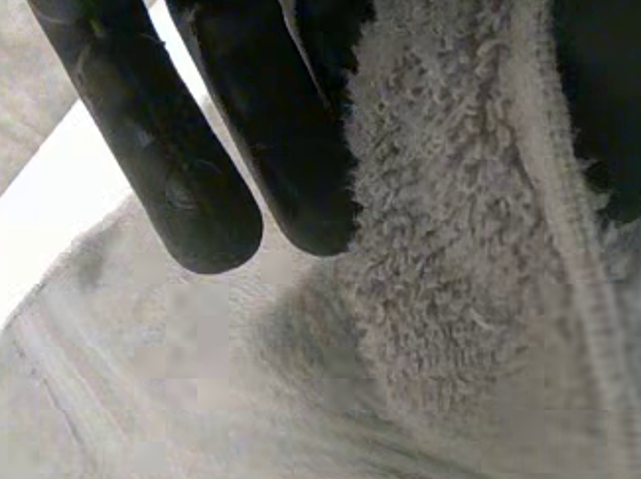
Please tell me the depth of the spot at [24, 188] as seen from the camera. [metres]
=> 0.648 metres
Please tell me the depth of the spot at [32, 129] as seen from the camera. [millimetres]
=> 682 millimetres
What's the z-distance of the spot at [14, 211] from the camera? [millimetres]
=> 628 millimetres
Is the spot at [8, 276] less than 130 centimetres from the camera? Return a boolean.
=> True
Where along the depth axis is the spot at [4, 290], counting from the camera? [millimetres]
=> 554 millimetres
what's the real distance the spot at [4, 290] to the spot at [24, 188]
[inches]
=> 4.8 inches
